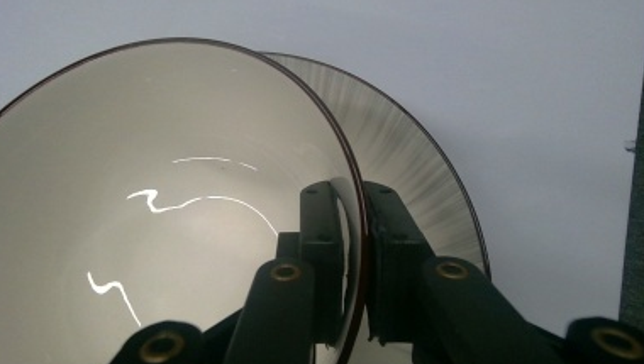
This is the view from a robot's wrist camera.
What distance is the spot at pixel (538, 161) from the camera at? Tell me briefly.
15.5 cm or so.
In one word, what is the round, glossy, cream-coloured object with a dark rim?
Bowl
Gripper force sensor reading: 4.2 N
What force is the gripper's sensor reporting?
The gripper's force sensor reports 4.2 N.
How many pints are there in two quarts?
There are four pints in two quarts.
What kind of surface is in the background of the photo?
A plain, pale surface
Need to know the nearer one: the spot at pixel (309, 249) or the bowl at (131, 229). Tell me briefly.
The spot at pixel (309, 249), it seems.
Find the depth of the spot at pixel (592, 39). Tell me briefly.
Close to 17.2 cm.
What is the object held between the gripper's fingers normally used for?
It is normally used for holding or serving food.
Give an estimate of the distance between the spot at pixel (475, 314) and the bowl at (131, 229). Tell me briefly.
11.3 cm or so.
